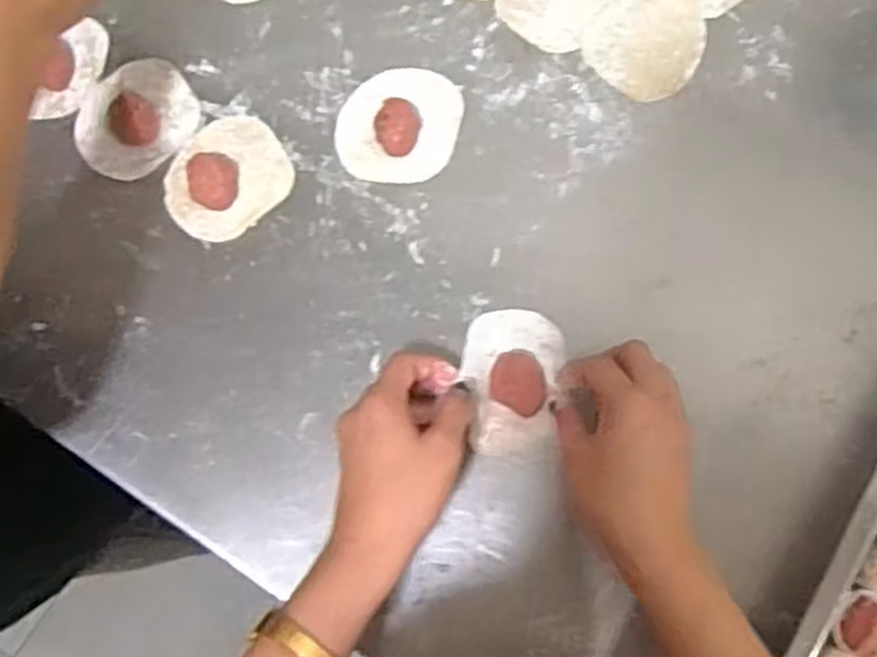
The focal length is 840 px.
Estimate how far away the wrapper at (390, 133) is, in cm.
57.6
